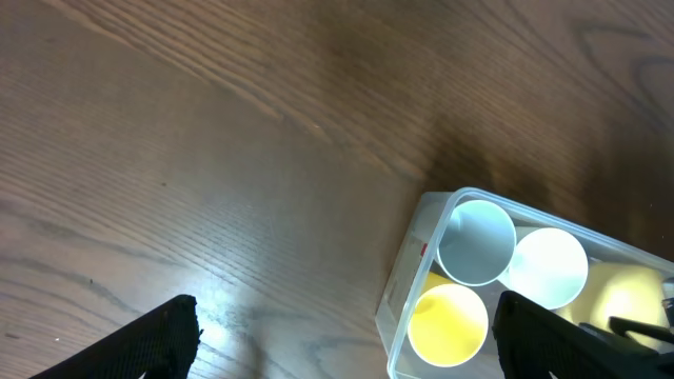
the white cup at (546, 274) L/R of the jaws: Right.
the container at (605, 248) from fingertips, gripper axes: 253 millimeters right / 121 millimeters down / 196 millimeters forward.
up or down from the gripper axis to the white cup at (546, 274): Down.
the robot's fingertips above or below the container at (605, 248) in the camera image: Below.
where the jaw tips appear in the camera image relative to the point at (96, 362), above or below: Above.
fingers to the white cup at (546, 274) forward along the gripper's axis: 184 millimeters.
